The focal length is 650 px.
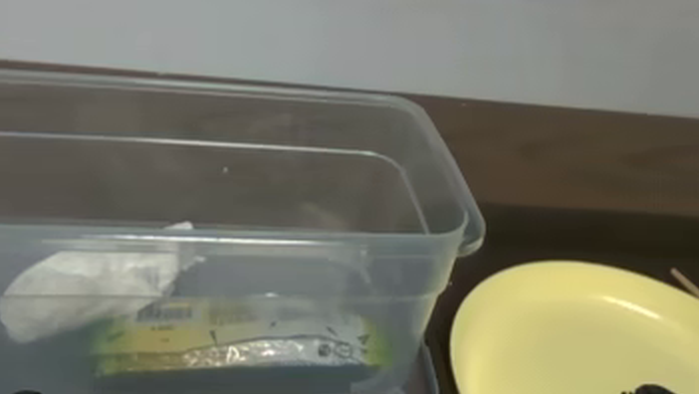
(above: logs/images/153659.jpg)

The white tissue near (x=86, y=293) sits 0.244 meters from the camera.
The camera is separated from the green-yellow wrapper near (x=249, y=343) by 0.276 meters.
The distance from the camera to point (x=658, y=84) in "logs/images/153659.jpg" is 0.651 meters.
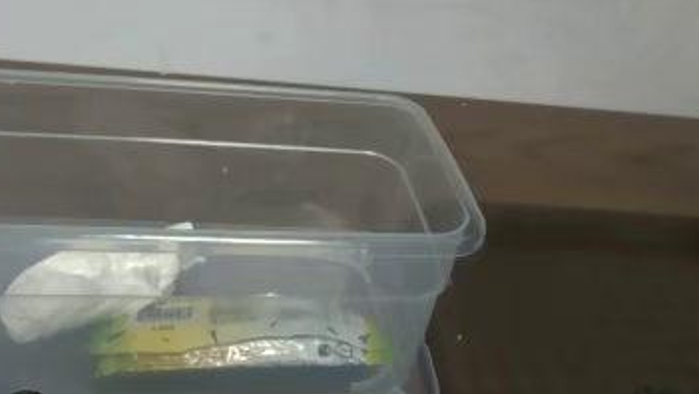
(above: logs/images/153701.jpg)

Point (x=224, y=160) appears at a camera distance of 0.357 meters.
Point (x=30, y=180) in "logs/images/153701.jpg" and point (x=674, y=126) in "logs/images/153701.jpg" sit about 0.584 meters from each other.
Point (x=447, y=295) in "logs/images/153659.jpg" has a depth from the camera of 0.376 meters.
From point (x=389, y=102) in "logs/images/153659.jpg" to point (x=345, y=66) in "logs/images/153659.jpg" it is 0.276 meters.
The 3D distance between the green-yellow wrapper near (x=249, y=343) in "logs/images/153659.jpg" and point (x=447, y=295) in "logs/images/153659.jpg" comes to 0.140 meters.
